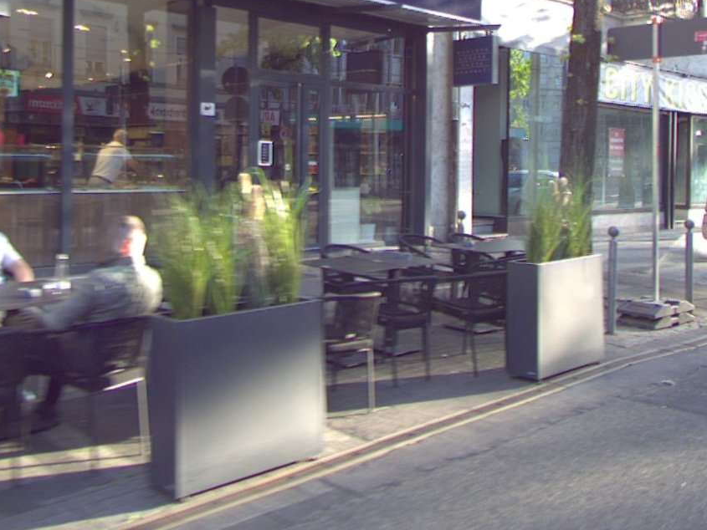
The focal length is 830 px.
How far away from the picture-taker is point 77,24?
10.6m

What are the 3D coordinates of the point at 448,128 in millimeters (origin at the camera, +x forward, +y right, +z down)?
(14136, 1526, -2198)

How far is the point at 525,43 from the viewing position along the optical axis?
15526 mm

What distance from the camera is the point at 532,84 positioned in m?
17.2

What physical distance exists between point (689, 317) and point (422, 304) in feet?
8.53

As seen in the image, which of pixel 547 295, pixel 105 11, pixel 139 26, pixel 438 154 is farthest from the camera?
pixel 438 154

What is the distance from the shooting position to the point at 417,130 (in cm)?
1388

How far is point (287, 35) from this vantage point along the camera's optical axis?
45.6ft

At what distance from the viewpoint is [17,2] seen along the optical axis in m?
9.02

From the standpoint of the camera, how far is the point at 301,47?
50.6ft

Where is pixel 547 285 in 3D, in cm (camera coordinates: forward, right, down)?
(634, 135, 12)

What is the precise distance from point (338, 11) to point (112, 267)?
29.4ft

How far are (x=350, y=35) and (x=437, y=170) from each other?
2652 mm

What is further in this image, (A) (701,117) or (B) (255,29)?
(A) (701,117)

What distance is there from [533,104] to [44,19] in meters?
10.4

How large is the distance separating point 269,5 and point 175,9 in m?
1.41

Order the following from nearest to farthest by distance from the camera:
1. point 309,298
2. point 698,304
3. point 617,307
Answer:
point 617,307, point 309,298, point 698,304

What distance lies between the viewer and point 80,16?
10.2 m

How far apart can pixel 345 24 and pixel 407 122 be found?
194 cm

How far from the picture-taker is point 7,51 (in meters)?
14.0

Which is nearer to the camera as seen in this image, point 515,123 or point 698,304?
point 698,304

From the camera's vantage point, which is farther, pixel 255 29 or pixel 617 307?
pixel 255 29

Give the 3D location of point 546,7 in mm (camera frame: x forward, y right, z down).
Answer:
(15988, 3553, -4634)
